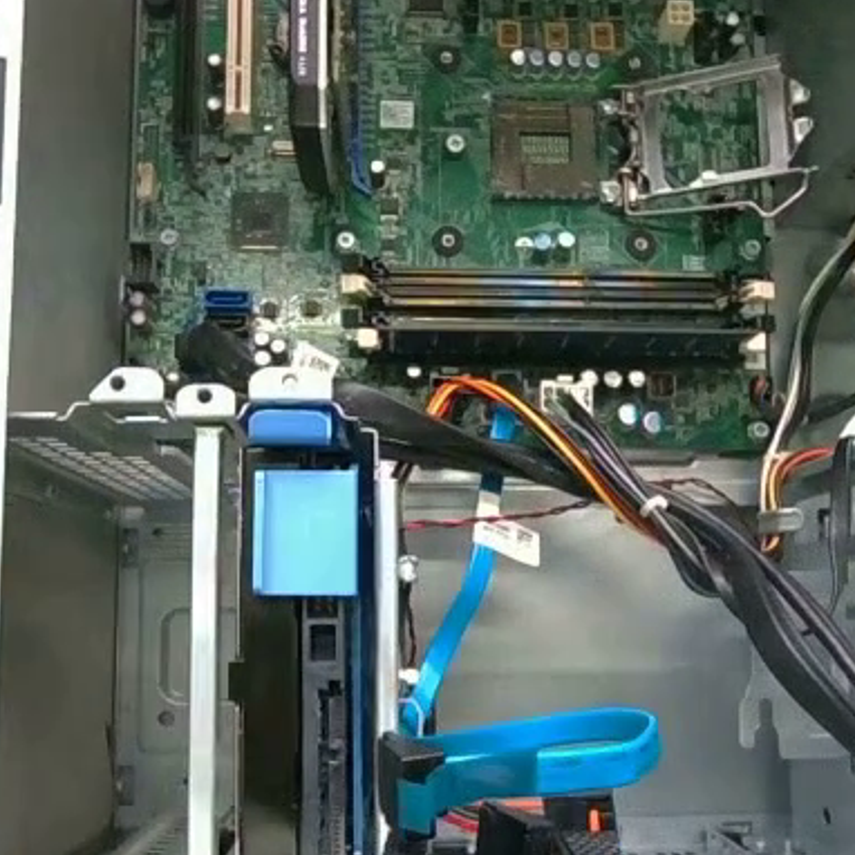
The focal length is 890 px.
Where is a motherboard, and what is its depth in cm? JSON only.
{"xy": [381, 195], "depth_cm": 33.9}
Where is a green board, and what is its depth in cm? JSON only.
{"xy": [430, 88], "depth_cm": 34.5}
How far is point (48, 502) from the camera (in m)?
0.265
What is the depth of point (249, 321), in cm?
32.7
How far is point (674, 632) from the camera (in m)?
0.348
